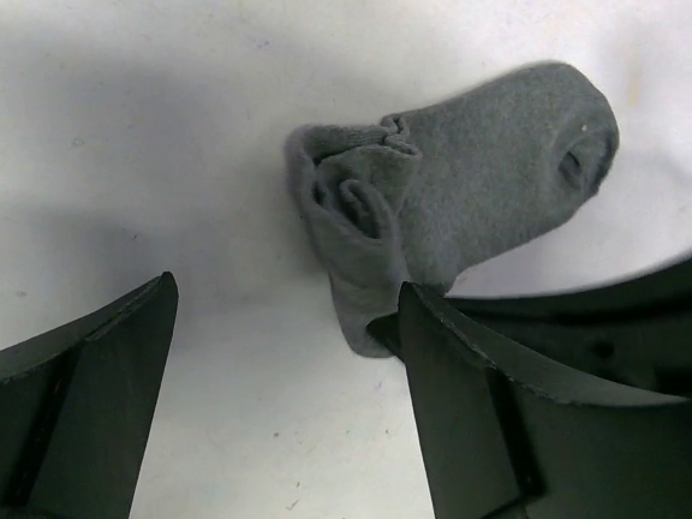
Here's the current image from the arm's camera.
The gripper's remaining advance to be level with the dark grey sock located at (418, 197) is 5.3 cm.
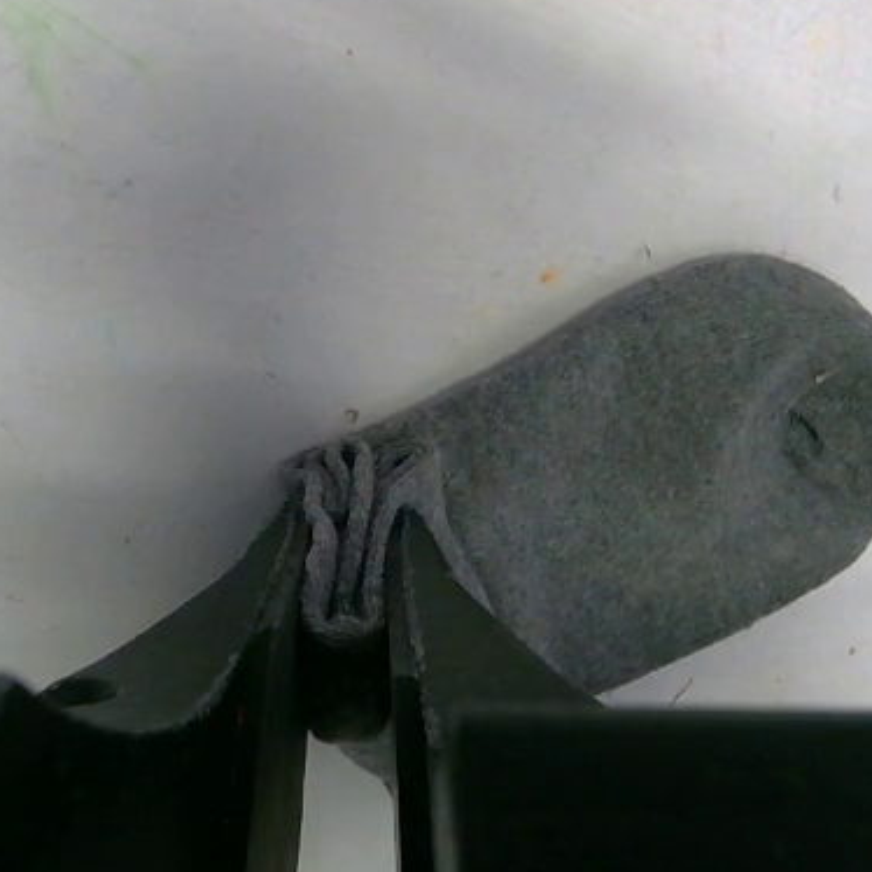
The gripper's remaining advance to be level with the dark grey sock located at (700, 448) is 2.9 cm.
